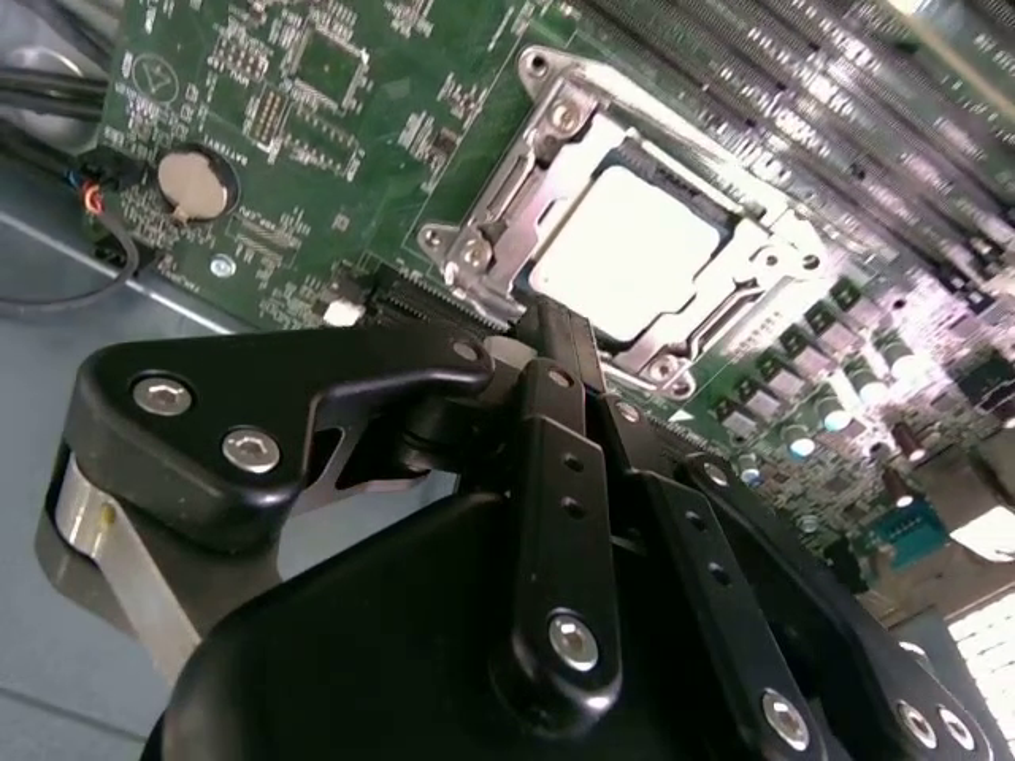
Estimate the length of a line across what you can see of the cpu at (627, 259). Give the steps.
Physical size ≈ 4.2 cm
Edge pixels: (569, 219), (686, 301)
Size in the image = √((686 − 569)² + (301 − 219)²) = 143 px
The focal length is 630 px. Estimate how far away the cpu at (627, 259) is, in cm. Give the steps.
Distance = focal length × physical size / size in the image = 630 × 4.2 / 143 = 18.5 cm
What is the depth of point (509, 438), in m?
0.105
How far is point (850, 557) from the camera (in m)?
0.237
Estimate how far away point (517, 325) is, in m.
0.156
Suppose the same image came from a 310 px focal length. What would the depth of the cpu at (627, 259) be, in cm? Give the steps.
Distance = focal length × physical size / size in the image = 310 × 4.2 / 143 = 9.1 cm
